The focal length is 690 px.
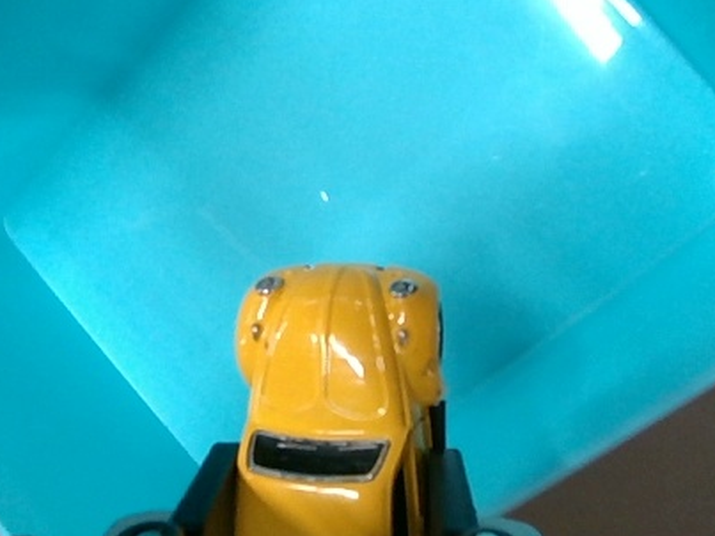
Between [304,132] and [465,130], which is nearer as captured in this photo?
[465,130]

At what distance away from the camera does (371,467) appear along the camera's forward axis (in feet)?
0.45

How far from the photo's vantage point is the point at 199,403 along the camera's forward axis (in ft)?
1.17

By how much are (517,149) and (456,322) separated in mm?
80

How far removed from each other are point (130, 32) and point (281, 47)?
6.3cm

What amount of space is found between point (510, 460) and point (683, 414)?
0.332 feet

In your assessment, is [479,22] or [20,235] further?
[20,235]

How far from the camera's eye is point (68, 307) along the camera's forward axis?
1.197ft

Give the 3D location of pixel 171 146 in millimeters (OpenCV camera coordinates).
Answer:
(-88, -57, 325)

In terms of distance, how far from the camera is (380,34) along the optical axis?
284 millimetres

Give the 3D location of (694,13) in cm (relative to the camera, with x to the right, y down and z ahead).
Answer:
(10.7, -8.1, 21.2)

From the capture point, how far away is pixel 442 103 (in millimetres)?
283

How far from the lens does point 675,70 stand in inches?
10.01

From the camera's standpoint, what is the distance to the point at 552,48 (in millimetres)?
265

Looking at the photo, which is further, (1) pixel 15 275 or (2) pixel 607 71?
(1) pixel 15 275

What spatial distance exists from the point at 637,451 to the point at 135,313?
248 millimetres

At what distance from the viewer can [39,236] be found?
1.178 ft

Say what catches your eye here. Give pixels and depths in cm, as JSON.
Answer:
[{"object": "car", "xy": [329, 457], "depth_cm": 14.2}]
